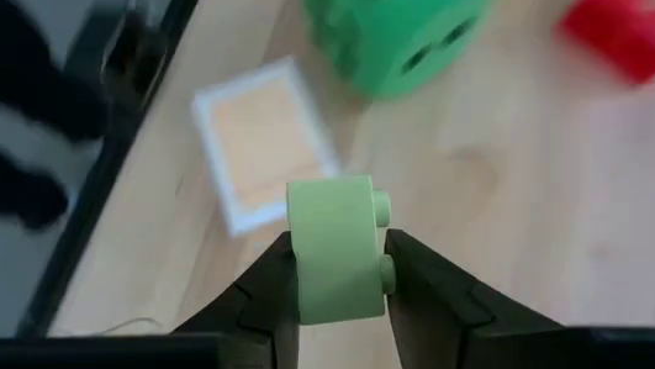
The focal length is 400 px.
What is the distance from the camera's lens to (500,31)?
265 mm

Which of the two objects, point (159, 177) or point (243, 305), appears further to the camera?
point (159, 177)

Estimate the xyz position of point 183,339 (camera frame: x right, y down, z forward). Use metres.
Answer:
(-0.013, 0.014, 0.035)

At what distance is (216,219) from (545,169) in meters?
0.20

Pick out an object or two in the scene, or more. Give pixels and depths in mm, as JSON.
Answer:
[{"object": "light green block", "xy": [337, 265], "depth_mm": 89}, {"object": "small flat white card", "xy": [262, 141], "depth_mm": 232}]

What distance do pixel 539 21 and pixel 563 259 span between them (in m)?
0.15

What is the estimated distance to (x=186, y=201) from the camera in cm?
24.3

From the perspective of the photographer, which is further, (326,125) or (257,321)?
(326,125)

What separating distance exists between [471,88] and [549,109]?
0.05m

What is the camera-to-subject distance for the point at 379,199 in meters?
0.09

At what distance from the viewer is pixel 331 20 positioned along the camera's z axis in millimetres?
209

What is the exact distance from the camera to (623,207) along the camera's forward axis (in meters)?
0.23

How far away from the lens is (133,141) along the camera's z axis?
257 millimetres

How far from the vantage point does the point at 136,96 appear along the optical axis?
9.81 inches

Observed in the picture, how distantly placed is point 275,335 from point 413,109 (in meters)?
0.21

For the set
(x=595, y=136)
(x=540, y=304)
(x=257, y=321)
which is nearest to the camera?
(x=257, y=321)

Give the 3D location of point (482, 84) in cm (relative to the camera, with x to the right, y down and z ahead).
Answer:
(9.7, -6.2, 25.5)

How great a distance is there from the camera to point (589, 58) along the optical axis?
255mm
